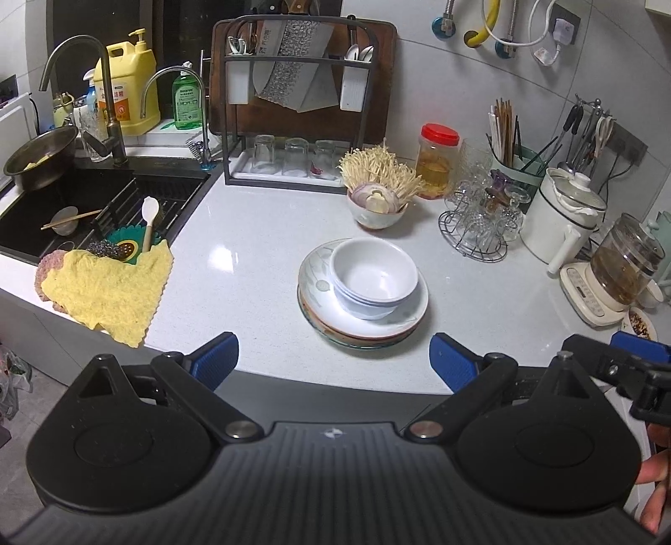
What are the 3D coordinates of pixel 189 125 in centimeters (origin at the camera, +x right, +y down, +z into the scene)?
(-42.1, -40.0, 77.8)

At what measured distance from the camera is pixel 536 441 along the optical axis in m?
0.05

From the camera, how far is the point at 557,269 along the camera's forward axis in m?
0.56

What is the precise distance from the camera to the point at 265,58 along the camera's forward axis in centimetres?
47.1

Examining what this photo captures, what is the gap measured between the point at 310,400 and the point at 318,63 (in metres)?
0.55

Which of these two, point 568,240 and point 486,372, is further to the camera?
point 568,240

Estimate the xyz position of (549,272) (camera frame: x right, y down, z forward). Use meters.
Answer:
(0.486, 0.018, 0.592)

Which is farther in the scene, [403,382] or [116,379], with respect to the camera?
[403,382]

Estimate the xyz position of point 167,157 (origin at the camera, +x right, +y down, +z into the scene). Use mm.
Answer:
(-456, -291, 739)

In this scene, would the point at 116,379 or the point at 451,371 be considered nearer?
the point at 116,379

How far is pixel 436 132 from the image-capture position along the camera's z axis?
63.5cm

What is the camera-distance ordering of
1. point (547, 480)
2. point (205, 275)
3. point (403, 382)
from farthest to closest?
1. point (205, 275)
2. point (403, 382)
3. point (547, 480)

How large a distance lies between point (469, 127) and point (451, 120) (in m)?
0.05

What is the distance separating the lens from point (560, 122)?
24.36 inches

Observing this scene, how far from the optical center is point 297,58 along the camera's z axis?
1.555 feet

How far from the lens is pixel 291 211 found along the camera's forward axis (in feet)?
2.03

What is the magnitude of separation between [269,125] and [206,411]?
0.69 m

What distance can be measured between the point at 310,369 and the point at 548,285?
52.6cm

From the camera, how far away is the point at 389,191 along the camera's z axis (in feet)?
1.73

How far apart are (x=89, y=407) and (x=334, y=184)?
65.6 centimetres

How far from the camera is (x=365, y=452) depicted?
0.174ft

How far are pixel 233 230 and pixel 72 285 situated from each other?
1.038 ft

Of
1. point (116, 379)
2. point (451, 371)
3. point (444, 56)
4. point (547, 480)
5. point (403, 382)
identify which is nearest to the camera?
point (547, 480)
